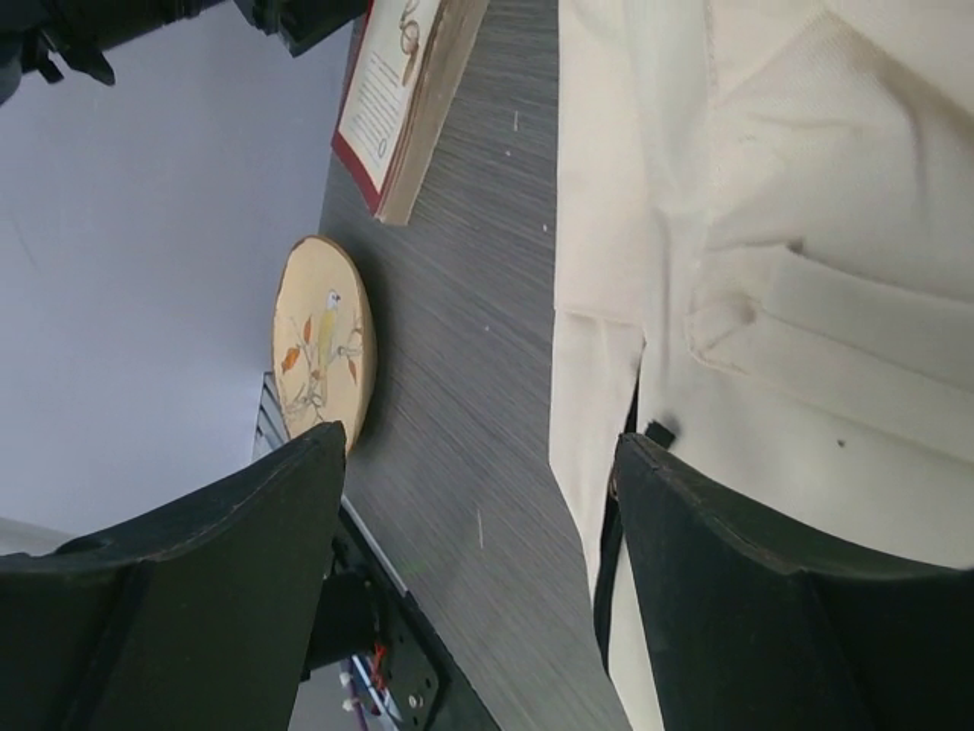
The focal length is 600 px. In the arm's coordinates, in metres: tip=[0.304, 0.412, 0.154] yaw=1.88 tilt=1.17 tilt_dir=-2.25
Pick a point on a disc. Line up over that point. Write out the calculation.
Disc: pixel (321, 358)
Where the gripper would land: (699, 419)
Error right in the picture ≈ -0.390 m
Error up in the picture ≈ 0.026 m
Picture right, in the arm's axes = (cos(yaw), sin(yaw)) = (cos(1.88), sin(1.88)) = (-0.304, 0.953)
Picture up, in the arm's axes = (-sin(yaw), cos(yaw)) = (-0.953, -0.304)
Move = error right × picture right + error up × picture up = -0.390 × (-0.304, 0.953) + 0.026 × (-0.953, -0.304) = (0.094, -0.380) m
Target = tip + move = (0.304, 0.412) + (0.094, -0.380) = (0.398, 0.032) m
Distance to move = √(0.094² + (-0.380)²) = 0.391 m
Lined up already (within 0.02 m)? 0.391 ≥ 0.02, so no
